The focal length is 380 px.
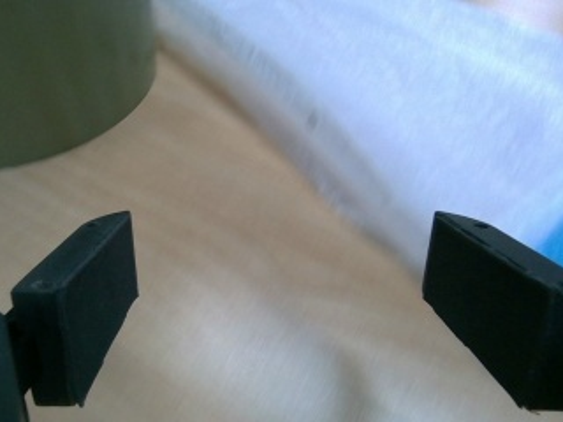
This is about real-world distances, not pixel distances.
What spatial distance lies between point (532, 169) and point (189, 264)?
0.555ft

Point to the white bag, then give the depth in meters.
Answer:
[437, 113], 0.223 meters

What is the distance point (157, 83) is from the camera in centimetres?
22.2

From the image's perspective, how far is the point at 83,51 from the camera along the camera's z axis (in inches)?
6.22

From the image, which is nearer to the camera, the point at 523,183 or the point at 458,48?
the point at 523,183

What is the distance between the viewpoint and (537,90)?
0.804 feet

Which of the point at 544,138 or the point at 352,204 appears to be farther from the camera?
the point at 544,138

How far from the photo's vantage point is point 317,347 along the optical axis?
0.14 metres

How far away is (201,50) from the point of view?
0.804 ft

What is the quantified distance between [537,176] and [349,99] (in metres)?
0.10

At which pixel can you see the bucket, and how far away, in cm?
(6, 80), 14.3 cm

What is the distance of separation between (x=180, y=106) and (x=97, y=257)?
0.531ft

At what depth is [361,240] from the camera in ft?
0.55

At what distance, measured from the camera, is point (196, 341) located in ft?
0.43

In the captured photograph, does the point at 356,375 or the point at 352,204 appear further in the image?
the point at 352,204

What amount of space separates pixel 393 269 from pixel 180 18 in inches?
8.13

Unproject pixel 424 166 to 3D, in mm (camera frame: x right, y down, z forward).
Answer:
(70, -22, 196)

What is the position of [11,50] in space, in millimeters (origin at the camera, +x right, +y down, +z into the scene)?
(-103, -62, 136)

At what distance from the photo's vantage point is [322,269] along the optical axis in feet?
0.51
